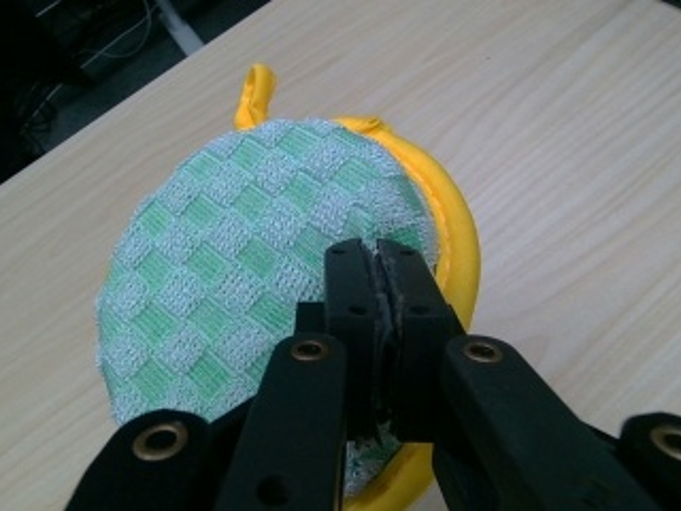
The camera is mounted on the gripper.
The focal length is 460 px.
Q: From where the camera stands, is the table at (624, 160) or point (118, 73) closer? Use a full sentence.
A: In the depth comparison of the table at (624, 160) and point (118, 73), the closer one is the table at (624, 160).
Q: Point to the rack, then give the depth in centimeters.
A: The camera can't see the rack from here.
